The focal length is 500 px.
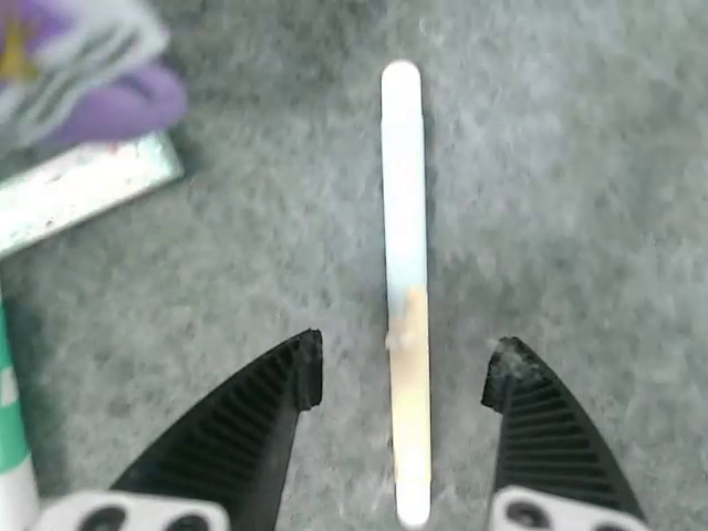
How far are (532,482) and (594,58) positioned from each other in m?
0.128

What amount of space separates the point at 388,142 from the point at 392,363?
0.068 metres

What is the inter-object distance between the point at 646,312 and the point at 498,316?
0.050 meters

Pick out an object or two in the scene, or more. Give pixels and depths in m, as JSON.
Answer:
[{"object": "white pen", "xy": [403, 221], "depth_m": 0.148}]

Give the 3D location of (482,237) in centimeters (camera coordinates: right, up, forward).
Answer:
(3.7, 0.9, 15.7)

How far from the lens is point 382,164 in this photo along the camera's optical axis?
151 mm

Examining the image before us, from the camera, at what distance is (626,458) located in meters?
0.173

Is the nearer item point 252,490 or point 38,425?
point 252,490

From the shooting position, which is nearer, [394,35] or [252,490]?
[252,490]

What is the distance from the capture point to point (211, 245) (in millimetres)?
151

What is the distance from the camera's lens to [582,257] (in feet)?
0.526

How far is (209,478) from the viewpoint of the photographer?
0.272 ft

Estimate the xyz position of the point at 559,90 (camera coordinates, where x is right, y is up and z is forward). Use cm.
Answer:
(5.9, 5.3, 15.2)

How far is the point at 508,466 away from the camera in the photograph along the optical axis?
0.283 feet

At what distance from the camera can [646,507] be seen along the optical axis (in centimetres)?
17.6

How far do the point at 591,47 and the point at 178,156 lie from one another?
0.127 m

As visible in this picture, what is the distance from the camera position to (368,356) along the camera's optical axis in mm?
160
